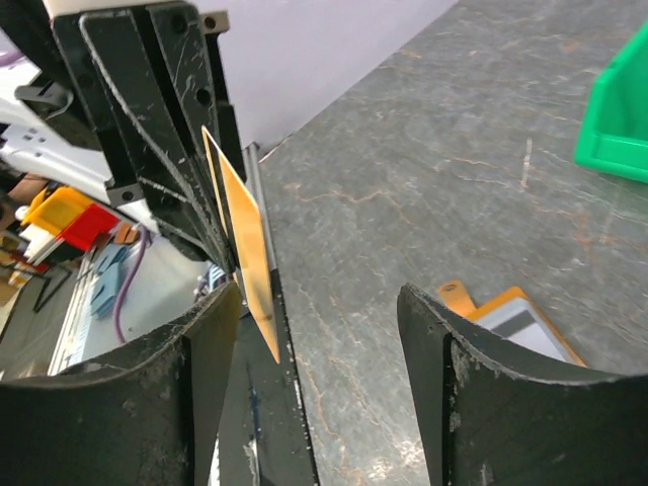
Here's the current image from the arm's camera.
the surface at (284, 470) z distance from camera: 37.3 cm
the surface at (191, 136) z distance from camera: 18.2 cm
the surface at (375, 39) z distance from camera: 70.3 cm
the surface at (550, 257) z distance from camera: 33.3 cm
the surface at (535, 98) z distance from camera: 43.2 cm
the surface at (352, 243) z distance from camera: 48.2 cm
the surface at (597, 348) z distance from camera: 28.0 cm
estimated 3D distance, the surface at (597, 348) to the surface at (535, 98): 28.2 cm
